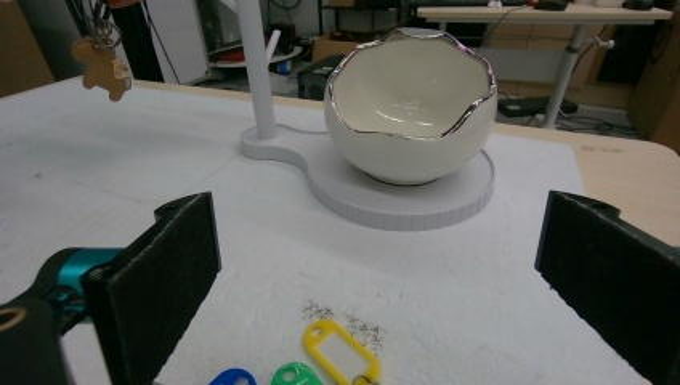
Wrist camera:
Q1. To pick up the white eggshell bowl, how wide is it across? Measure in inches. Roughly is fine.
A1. 5 inches

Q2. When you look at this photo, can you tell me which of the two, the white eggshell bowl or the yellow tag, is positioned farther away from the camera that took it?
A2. the white eggshell bowl

